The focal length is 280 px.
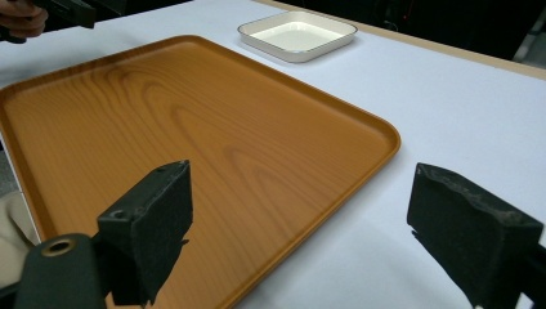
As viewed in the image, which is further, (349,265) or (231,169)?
(231,169)

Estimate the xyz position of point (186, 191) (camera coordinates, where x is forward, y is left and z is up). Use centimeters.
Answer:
(8.9, 2.7, -1.2)

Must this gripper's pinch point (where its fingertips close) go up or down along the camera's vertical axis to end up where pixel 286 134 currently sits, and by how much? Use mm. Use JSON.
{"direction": "up", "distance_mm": 25}

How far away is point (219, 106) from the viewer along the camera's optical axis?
30.7cm

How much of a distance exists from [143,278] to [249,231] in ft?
0.429

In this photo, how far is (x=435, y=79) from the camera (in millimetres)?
345

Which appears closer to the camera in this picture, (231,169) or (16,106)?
(231,169)

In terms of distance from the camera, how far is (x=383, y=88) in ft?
1.095

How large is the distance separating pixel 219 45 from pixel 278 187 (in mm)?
274

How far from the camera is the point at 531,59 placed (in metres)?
1.315

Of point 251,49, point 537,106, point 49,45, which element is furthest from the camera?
point 49,45

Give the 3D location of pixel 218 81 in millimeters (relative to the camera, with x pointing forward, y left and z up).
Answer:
(349, 68, 90)

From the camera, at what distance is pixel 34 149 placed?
0.857ft

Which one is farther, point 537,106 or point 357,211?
point 537,106

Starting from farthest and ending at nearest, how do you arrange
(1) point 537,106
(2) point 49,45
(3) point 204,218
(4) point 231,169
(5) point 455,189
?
(2) point 49,45, (1) point 537,106, (4) point 231,169, (3) point 204,218, (5) point 455,189

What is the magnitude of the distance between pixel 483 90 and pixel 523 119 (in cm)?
5.5

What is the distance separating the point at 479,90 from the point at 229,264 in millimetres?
336

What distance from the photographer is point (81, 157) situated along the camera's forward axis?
0.827 ft

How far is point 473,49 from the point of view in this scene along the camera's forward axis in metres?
1.208

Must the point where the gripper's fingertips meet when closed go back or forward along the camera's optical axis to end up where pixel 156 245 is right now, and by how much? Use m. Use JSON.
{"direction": "back", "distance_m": 0.040}

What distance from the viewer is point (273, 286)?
17.1cm

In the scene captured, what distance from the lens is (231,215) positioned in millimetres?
204

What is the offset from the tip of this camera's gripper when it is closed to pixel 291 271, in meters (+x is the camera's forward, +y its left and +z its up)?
(0.066, -0.003, -0.068)

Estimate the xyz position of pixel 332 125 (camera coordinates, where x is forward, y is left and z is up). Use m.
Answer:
(0.278, -0.060, 0.028)

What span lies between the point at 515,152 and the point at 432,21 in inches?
52.96

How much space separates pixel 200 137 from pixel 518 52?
169.2 centimetres

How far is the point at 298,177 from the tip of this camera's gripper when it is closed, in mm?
118
